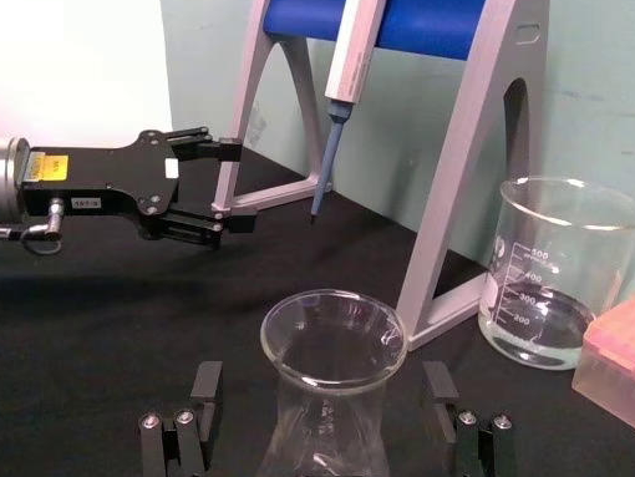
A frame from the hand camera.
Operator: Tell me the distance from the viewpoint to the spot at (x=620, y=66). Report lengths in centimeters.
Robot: 35.0 centimeters
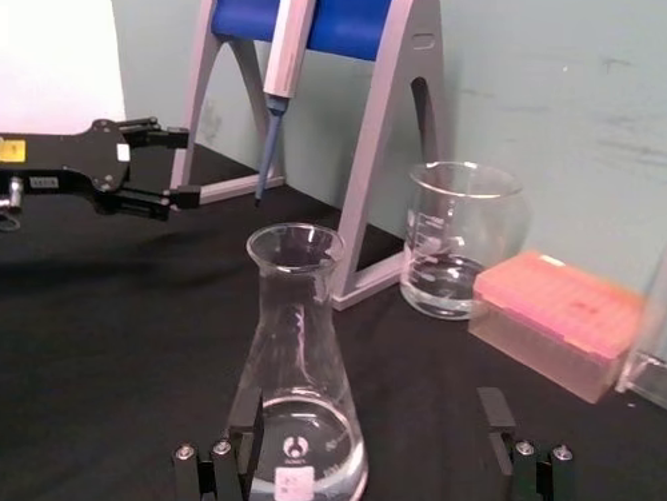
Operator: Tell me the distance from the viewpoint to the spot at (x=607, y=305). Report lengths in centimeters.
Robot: 38.9 centimeters
